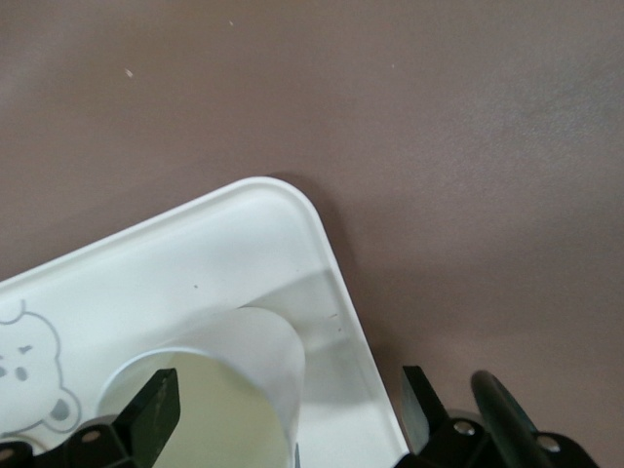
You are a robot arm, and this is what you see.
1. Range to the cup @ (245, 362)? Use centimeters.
approx. 14.5 centimeters
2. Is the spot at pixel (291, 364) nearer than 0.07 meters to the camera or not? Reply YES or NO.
NO
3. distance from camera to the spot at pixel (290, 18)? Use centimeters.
approx. 19.4 centimeters
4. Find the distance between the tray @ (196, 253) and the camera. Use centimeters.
approx. 21.4 centimeters
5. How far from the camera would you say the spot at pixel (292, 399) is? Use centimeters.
approx. 16.0 centimeters
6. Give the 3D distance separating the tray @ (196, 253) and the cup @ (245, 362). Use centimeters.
approx. 8.8 centimeters
